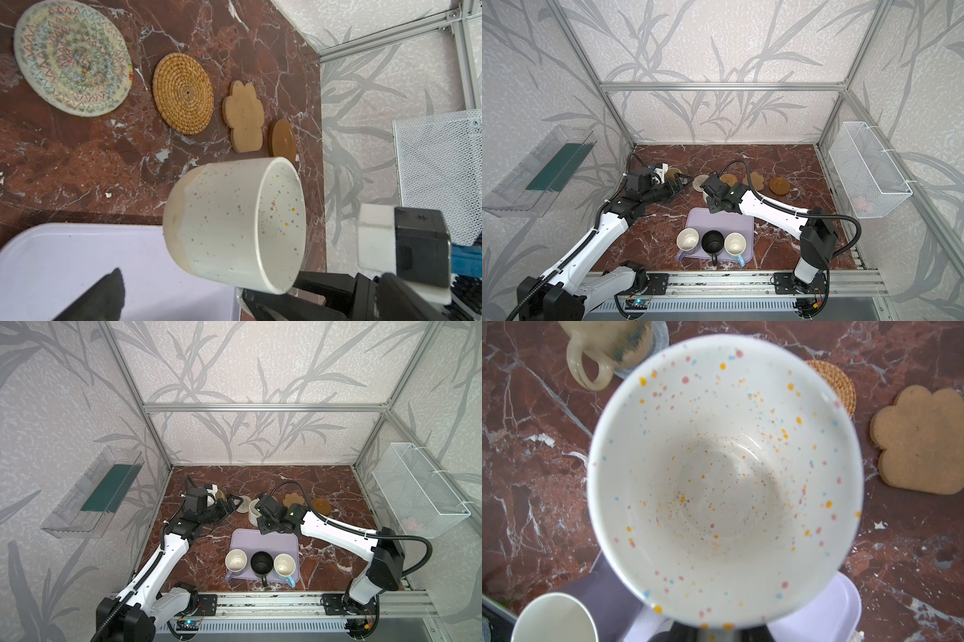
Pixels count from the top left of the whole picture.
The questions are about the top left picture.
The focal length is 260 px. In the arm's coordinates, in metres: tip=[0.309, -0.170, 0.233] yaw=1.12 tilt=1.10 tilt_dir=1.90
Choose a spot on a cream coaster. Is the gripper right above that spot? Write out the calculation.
Cream coaster: pixel (73, 58)
Spot straight below the gripper: (31, 240)
Offset right in the picture ~ 0.009 m
Offset up in the picture ~ 0.156 m
Picture right, in the arm's axes = (cos(yaw), sin(yaw)) = (cos(1.12), sin(1.12)) = (0.436, 0.900)
Picture up, in the arm's axes = (-sin(yaw), cos(yaw)) = (-0.900, 0.436)
Move = offset right * picture right + offset up * picture up = 0.009 * (0.436, 0.900) + 0.156 * (-0.900, 0.436) = (-0.136, 0.076) m
New position = tip + move = (0.309, -0.170) + (-0.136, 0.076) = (0.173, -0.094) m
Length of the move = sqrt((-0.136)**2 + 0.076**2) = 0.156 m
Lined up (within 0.02 m)? 0.156 >= 0.02, so no
